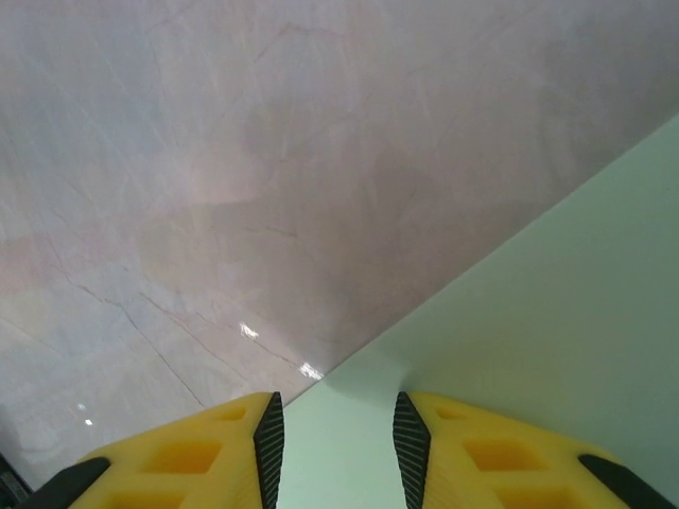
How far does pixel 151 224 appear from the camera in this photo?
0.122m

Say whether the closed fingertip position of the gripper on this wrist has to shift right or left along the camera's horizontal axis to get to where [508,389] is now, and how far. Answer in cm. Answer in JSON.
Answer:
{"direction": "right", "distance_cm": 3.1}

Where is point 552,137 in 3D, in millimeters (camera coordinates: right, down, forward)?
(32, -18, 61)

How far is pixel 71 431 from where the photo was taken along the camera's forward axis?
8.50 inches

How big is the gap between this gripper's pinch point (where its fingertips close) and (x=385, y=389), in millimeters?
11

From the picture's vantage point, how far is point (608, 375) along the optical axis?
0.068 meters

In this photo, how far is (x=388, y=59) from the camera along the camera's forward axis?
7.1 centimetres

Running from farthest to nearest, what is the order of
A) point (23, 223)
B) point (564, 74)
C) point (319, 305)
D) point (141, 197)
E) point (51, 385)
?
point (51, 385), point (23, 223), point (141, 197), point (319, 305), point (564, 74)

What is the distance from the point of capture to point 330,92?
0.078 m

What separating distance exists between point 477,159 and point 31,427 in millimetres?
305

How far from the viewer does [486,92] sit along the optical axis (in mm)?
64

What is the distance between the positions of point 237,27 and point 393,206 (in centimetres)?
4.9

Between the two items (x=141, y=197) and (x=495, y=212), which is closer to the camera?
(x=495, y=212)

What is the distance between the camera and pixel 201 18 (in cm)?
8.9

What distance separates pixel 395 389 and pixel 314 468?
0.141 ft

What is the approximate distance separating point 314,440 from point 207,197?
70 millimetres

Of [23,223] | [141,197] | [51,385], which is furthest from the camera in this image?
[51,385]

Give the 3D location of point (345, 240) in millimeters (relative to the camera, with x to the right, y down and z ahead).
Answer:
(2, -3, 87)

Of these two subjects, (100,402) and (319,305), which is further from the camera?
(100,402)

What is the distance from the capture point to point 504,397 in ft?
0.258

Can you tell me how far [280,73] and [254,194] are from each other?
0.027m

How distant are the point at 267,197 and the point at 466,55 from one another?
0.164 feet

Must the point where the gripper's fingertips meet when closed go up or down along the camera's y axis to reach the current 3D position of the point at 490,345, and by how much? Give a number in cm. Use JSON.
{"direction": "up", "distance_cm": 1.9}

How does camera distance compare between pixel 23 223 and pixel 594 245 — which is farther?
pixel 23 223

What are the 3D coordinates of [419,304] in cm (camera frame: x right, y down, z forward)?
(1.7, 1.0, 8.2)

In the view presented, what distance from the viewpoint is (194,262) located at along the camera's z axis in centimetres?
11.6

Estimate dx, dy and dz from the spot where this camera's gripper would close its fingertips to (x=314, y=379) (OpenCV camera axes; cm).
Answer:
(-0.7, -0.4, 1.2)
